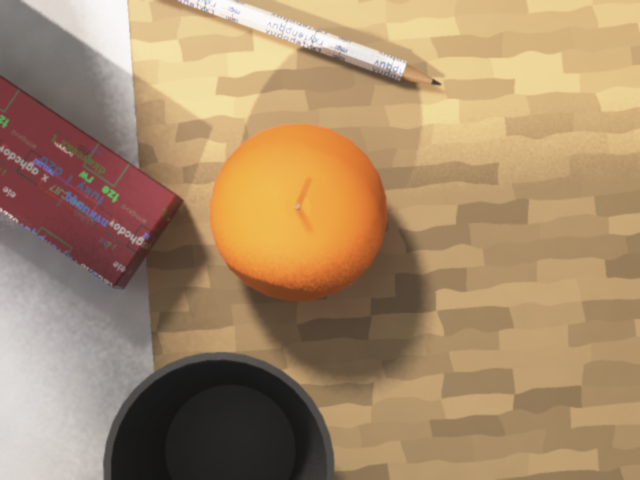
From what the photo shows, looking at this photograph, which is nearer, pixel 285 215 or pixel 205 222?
pixel 285 215

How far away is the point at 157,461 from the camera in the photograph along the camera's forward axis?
692 millimetres

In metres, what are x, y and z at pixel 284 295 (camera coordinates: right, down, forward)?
(-0.015, 0.023, 0.667)

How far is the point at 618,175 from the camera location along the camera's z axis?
0.716 meters

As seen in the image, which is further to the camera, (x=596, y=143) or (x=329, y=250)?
(x=596, y=143)

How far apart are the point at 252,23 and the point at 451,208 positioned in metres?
0.121

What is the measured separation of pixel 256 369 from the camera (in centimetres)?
63.6

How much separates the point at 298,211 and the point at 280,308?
8.0 cm

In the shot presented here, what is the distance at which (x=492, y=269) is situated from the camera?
28.11 inches

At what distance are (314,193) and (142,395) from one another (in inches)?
4.19

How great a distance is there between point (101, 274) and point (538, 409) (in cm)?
20.3

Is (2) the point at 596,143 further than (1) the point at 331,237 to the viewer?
Yes

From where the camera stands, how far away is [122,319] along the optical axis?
28.03 inches

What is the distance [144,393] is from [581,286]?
20.8 cm

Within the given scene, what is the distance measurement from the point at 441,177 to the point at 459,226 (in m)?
0.023

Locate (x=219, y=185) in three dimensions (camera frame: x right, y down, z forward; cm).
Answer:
(-4.2, -2.3, 66.5)

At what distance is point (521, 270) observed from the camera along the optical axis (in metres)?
0.714

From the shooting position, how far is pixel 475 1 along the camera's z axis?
28.32 inches

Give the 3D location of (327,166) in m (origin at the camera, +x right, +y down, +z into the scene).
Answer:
(0.003, -0.030, 0.651)

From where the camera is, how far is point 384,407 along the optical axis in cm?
71.1

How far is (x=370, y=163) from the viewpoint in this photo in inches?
26.49
